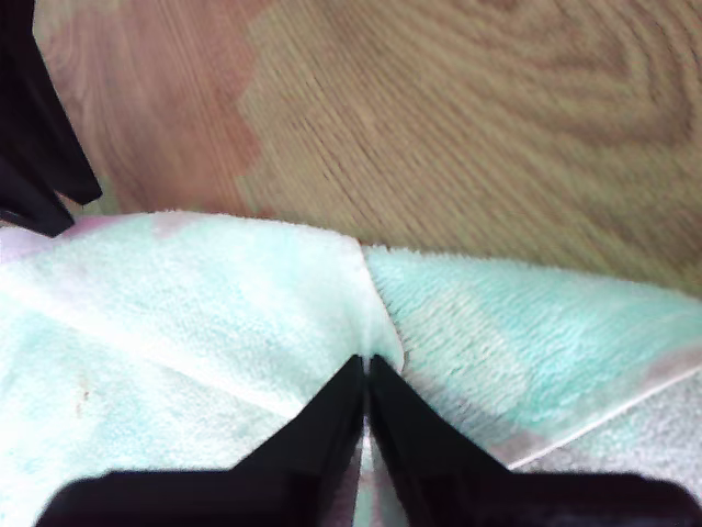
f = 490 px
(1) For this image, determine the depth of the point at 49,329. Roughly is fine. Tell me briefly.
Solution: From the viewpoint of this photo, the point at 49,329 is 20 centimetres away.
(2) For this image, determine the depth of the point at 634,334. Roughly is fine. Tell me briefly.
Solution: From the viewpoint of this photo, the point at 634,334 is 11 centimetres away.
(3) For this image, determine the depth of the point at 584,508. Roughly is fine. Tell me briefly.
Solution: From the viewpoint of this photo, the point at 584,508 is 5 centimetres away.
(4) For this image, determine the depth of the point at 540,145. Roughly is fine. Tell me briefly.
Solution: From the viewpoint of this photo, the point at 540,145 is 13 centimetres away.
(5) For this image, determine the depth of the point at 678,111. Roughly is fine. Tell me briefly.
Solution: From the viewpoint of this photo, the point at 678,111 is 12 centimetres away.
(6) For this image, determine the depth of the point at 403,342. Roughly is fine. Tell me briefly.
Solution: From the viewpoint of this photo, the point at 403,342 is 13 centimetres away.
